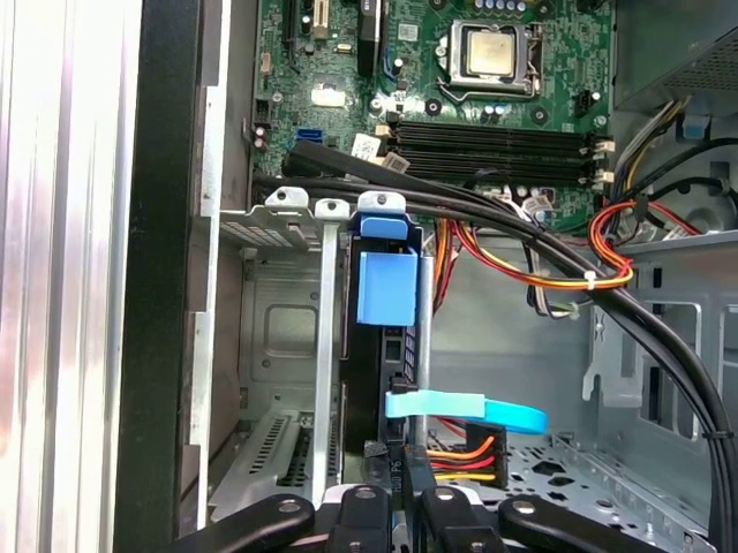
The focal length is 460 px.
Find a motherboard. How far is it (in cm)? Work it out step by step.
Location: (462, 89)
Edges: (256, 102), (607, 115)
Apparent span = √((607 - 256)² + (115 - 102)²) = 351 px
True span ≈ 24.4 cm
Depth = focal length · true span / apparent span = 460 · 24.4 / 351 = 32.0 cm
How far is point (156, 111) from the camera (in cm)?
14.5
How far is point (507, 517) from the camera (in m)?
0.10
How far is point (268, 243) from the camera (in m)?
0.28
